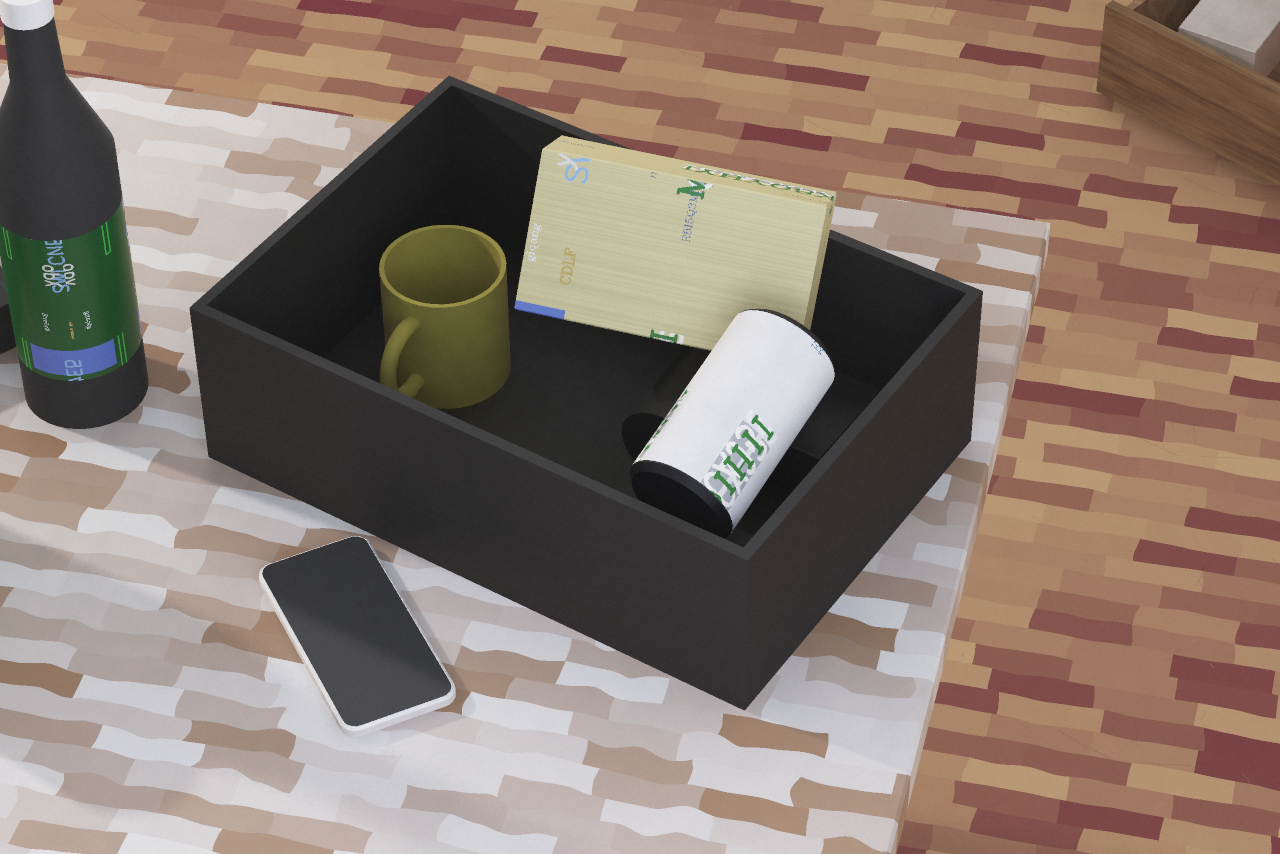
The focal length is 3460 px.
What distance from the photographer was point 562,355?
2147 millimetres

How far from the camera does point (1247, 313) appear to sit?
3206 mm

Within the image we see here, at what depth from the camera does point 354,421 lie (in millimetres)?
1980

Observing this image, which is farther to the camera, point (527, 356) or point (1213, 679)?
point (1213, 679)

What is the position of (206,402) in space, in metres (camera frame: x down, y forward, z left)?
(-0.015, 2.054, 0.257)

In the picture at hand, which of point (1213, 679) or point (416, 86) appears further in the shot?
point (416, 86)

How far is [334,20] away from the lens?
3.544 meters

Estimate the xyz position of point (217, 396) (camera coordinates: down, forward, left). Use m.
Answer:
(-0.018, 2.043, 0.249)

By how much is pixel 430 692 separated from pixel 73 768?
7.91 inches

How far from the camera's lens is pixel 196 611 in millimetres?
1994

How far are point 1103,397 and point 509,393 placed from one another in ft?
3.672

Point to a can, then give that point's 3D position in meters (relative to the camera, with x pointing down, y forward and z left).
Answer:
(734, 421), at (-0.003, 1.894, -0.052)

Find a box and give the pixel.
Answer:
[668, 243]

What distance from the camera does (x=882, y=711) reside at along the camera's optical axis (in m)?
1.935

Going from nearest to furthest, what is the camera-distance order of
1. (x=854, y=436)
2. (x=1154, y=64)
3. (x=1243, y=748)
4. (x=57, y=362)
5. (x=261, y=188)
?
(x=854, y=436) < (x=57, y=362) < (x=261, y=188) < (x=1243, y=748) < (x=1154, y=64)

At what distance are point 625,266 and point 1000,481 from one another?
1121mm

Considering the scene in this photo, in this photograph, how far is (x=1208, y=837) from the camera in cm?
275.1

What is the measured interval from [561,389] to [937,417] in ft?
0.800

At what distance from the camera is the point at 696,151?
11.106 ft
